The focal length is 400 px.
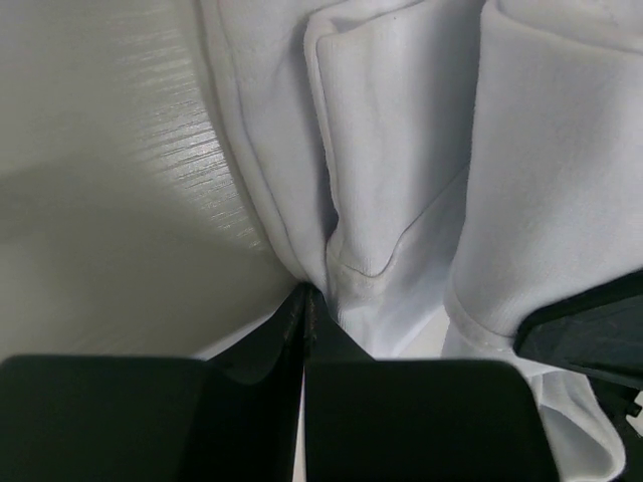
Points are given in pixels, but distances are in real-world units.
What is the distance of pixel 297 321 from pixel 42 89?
2.93 inches

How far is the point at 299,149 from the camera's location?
11.6 centimetres

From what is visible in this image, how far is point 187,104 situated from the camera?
0.09 m

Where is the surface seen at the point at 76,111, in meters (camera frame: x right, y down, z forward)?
(-0.046, -0.025, 0.073)

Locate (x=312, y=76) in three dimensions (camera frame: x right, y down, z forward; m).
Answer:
(-0.002, -0.044, 0.103)

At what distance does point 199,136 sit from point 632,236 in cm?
10.0

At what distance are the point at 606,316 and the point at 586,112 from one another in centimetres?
5.1

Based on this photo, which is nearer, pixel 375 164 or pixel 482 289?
pixel 482 289

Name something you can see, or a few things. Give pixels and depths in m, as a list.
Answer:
- clothing [402, 151]: 0.138 m

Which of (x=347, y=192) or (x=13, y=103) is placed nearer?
(x=13, y=103)

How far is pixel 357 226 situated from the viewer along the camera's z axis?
0.447 ft

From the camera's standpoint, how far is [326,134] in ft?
0.38

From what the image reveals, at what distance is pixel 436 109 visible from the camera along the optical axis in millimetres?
138

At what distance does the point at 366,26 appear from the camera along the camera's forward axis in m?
0.10

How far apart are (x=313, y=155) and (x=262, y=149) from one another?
0.74 inches

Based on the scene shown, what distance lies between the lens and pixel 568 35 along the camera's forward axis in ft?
0.25

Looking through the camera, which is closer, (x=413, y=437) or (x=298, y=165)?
(x=413, y=437)

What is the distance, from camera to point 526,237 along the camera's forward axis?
9.5 centimetres
